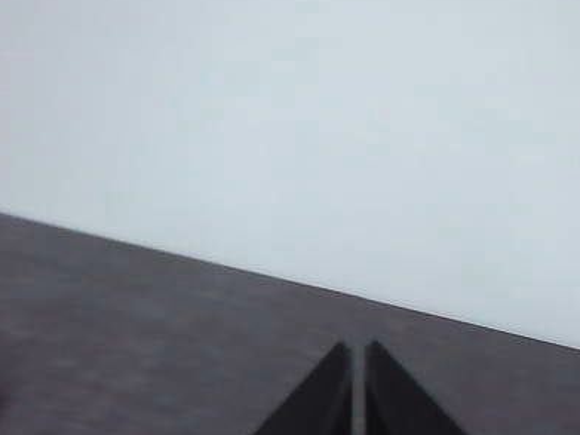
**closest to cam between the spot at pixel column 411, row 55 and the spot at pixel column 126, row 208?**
the spot at pixel column 411, row 55

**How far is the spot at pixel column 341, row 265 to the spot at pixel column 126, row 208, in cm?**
26.4cm

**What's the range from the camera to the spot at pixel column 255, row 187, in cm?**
74.9cm

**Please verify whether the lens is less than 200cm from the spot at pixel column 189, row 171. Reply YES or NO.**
YES

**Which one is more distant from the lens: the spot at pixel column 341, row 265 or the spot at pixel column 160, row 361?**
the spot at pixel column 341, row 265

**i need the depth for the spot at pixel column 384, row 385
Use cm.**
10.0cm

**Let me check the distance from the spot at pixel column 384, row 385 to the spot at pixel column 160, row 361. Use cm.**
55.5cm

